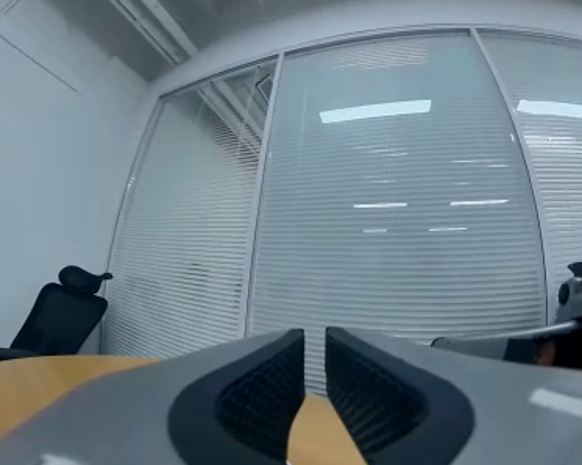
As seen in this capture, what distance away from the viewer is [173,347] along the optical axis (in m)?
1.044

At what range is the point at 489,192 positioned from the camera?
675mm

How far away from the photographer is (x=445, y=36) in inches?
33.80

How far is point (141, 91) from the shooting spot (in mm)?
1703

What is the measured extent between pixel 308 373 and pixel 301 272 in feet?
1.239

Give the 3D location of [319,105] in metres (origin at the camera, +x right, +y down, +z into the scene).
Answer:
(0.128, -0.620, 1.043)

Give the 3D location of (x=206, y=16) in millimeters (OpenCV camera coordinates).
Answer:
(-927, -2181, 1813)

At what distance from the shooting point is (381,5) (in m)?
1.054

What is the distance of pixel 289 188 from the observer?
0.995m

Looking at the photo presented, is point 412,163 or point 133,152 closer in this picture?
point 412,163

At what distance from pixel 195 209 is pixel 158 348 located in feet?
2.432

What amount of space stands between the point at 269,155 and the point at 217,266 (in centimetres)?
56.0

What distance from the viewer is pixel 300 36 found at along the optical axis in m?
1.218

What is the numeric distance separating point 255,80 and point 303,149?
68.0 centimetres

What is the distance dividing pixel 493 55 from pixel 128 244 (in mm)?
2327

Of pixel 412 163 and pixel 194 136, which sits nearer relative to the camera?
pixel 412 163

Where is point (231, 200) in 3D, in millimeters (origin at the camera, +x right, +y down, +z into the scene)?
(-282, -149, 1099)

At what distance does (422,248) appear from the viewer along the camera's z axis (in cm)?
74.2

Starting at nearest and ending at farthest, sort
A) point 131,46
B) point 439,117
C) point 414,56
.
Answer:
1. point 439,117
2. point 414,56
3. point 131,46

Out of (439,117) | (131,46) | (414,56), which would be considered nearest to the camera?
(439,117)

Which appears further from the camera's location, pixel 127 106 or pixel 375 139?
pixel 127 106

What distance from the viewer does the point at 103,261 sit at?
1.399 m

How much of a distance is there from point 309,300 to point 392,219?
1.404 ft
